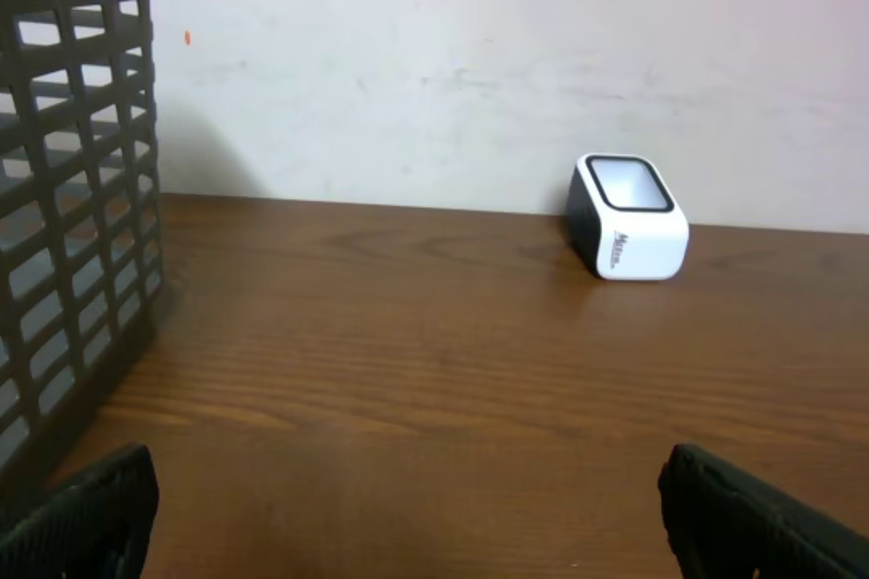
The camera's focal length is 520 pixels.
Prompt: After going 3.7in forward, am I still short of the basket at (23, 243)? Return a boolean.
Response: True

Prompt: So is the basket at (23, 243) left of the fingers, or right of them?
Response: Left

